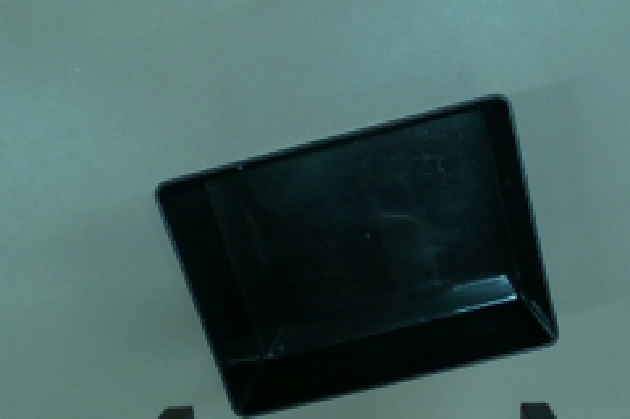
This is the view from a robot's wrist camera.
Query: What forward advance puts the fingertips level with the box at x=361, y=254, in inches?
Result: 17.0 inches
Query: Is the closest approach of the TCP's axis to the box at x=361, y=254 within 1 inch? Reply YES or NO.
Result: NO
